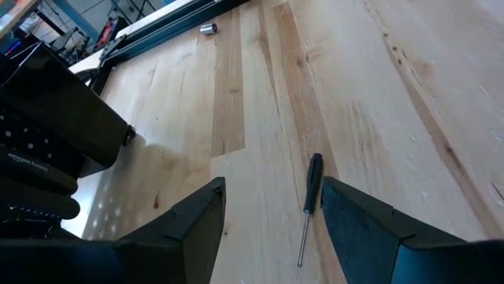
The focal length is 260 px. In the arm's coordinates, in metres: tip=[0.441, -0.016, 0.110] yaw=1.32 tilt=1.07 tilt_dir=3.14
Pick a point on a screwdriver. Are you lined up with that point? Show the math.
Screwdriver: pixel (310, 199)
Where the gripper would land if lowered straight down: (331, 254)
Error right in the image ≈ -0.008 m
Error up in the image ≈ 0.044 m
Image right, in the arm's axes = (cos(yaw), sin(yaw)) = (cos(1.32), sin(1.32)) = (0.248, 0.969)
Image up, in the arm's axes = (-sin(yaw), cos(yaw)) = (-0.969, 0.248)
Move = error right * image right + error up * image up = -0.008 * (0.248, 0.969) + 0.044 * (-0.969, 0.248) = (-0.045, 0.003) m
Goal = tip + move = (0.441, -0.016) + (-0.045, 0.003) = (0.396, -0.013) m
Distance to move = sqrt((-0.045)^2 + 0.003^2) = 0.045 m
Lined up (within 0.02 m)? 0.045 >= 0.02, so no
